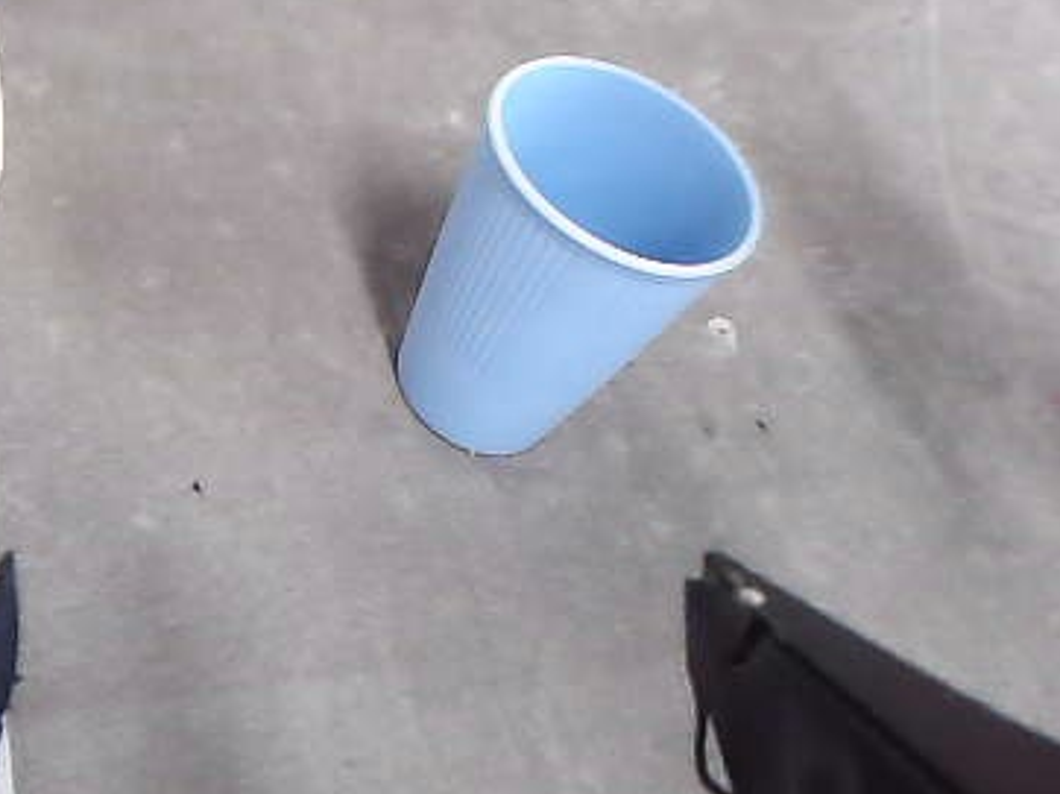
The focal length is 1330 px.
Query: How wide do my fingers need to spread to hold the blue ribbed cup @ (x=604, y=203)? Measure in meters. Leave out the unit.
Result: 0.069
Query: Can u tell how long the blue ribbed cup @ (x=604, y=203) is
Measure in meters. Leave out the unit.
Result: 0.119
Query: Let me know the depth of the blue ribbed cup @ (x=604, y=203). Measure in meters. Leave out the unit.
Result: 0.415
